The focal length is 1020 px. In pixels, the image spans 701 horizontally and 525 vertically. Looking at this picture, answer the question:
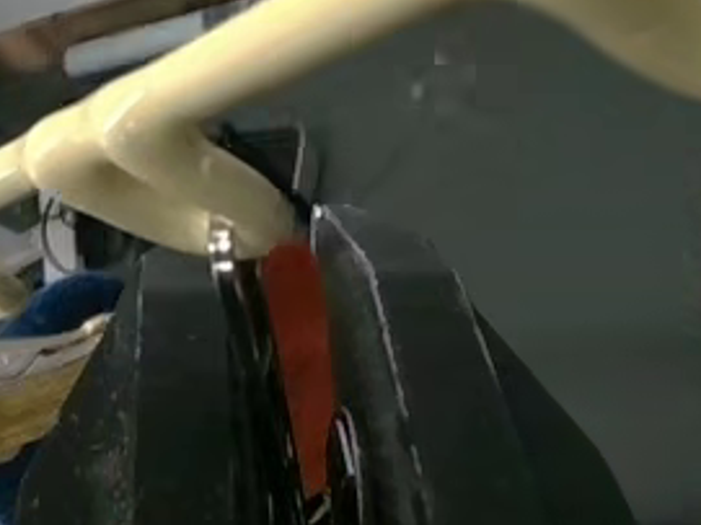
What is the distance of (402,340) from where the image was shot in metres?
0.075

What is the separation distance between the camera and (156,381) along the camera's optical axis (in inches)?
2.80

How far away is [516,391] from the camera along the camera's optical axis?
73 millimetres

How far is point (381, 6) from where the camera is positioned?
0.243 ft

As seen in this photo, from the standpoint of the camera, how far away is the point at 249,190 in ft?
0.286

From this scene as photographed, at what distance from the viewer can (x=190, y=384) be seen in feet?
0.233

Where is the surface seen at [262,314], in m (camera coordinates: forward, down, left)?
(0.081, 0.004, 0.007)

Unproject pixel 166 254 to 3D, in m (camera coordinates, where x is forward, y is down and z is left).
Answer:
(0.083, -0.001, 0.015)

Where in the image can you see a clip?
(293, 350)

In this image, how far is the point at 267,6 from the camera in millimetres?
79

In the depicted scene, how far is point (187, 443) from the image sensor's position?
6.6 centimetres
